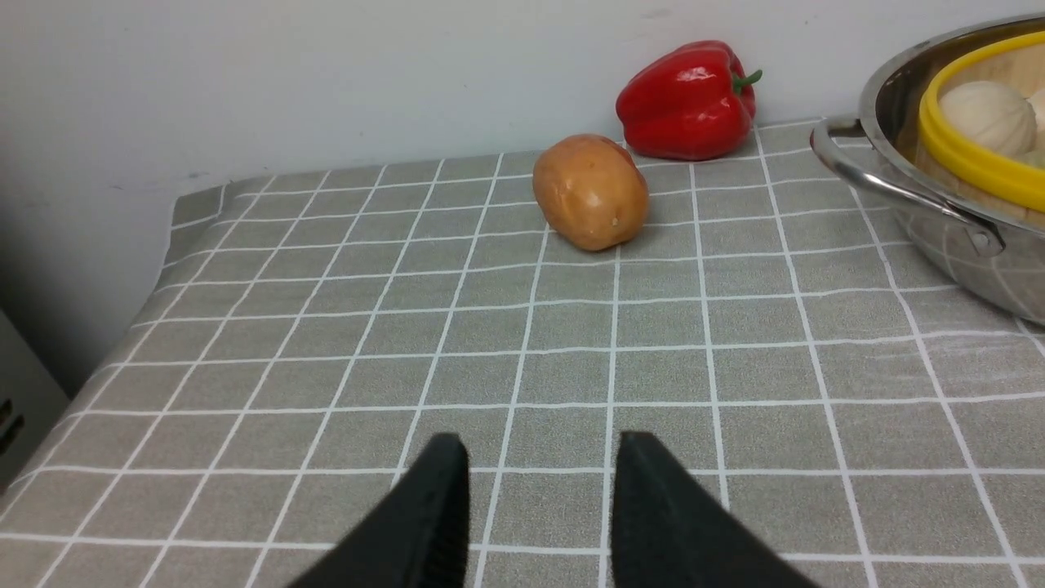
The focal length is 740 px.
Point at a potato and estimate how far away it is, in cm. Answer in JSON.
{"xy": [590, 191], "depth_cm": 41.0}
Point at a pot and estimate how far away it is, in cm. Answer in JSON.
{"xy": [939, 221], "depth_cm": 32.8}
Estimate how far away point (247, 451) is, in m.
0.354
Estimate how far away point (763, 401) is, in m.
0.330
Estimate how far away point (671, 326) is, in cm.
37.8
